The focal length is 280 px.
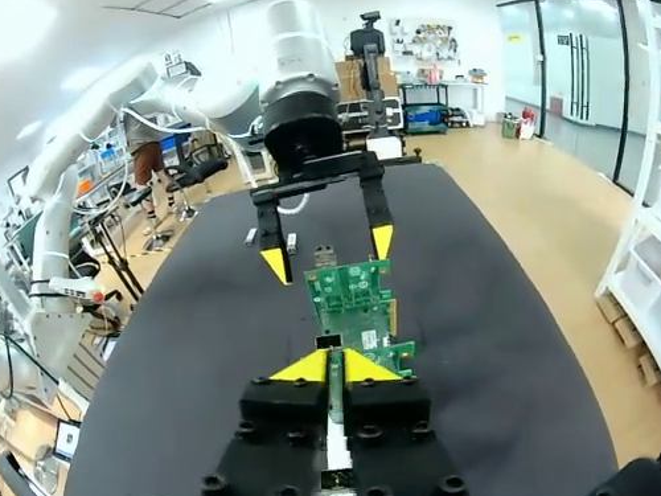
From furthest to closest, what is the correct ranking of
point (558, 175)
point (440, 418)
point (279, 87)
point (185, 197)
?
1. point (185, 197)
2. point (558, 175)
3. point (279, 87)
4. point (440, 418)

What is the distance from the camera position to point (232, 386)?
29.1 centimetres

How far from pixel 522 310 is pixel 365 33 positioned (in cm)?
222.1

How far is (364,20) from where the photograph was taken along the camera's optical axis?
1.672m

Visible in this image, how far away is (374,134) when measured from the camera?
2439mm

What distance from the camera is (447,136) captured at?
319.1 cm

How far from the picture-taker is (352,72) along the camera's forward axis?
2.890 meters

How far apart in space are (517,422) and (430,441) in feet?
0.765

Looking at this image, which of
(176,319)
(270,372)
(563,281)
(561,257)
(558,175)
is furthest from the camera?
(558,175)

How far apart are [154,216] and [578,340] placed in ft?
11.280

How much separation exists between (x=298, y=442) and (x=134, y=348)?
1.470ft

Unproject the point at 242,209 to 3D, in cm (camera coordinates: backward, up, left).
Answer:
(-67.4, 9.6, 22.1)

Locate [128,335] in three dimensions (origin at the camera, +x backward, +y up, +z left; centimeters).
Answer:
(-38.3, -15.2, 36.1)

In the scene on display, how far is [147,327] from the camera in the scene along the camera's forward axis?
1.294ft

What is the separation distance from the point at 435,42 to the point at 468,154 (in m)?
1.970

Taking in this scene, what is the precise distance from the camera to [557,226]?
1.457 m

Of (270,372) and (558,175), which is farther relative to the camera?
(558,175)

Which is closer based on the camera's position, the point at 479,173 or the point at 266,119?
the point at 266,119

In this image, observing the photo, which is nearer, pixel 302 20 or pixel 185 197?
pixel 302 20

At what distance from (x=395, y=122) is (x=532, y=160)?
65.15 inches

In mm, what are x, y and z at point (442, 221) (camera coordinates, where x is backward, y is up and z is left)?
(-485, 49, -205)

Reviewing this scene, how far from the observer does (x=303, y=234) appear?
0.533 metres

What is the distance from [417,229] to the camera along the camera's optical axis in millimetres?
482
